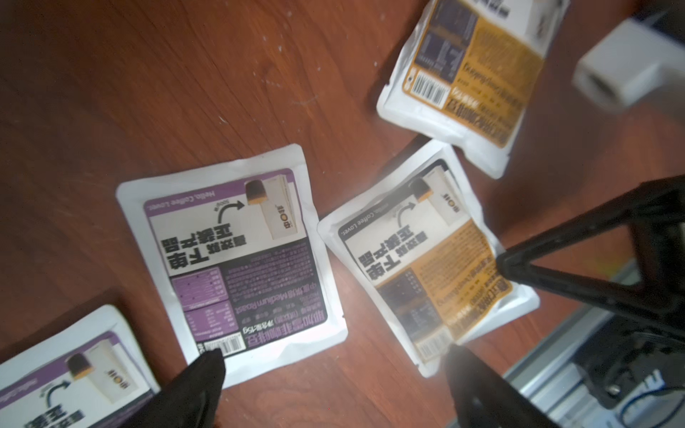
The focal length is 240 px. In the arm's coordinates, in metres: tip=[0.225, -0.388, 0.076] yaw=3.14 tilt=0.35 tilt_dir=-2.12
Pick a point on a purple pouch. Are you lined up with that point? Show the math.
Purple pouch: at (238, 259)
Where the gripper would land: (319, 283)
Error right in the picture ≈ -0.048 m
Error up in the picture ≈ 0.020 m
Picture right, in the arm's axes = (cos(yaw), sin(yaw)) = (cos(3.14), sin(3.14)) = (-1.000, 0.002)
Picture up, in the arm's axes = (-sin(yaw), cos(yaw)) = (-0.002, -1.000)
Move = error right · picture right + error up · picture up = -0.048 · (-1.000, 0.002) + 0.020 · (-0.002, -1.000) = (0.048, -0.020) m
Goal = tip + move = (0.225, -0.388) + (0.048, -0.020) = (0.273, -0.408) m
Length of the move = √(0.048² + (-0.020)²) = 0.052 m
Lined up (within 0.02 m)? 0.052 ≥ 0.02, so no
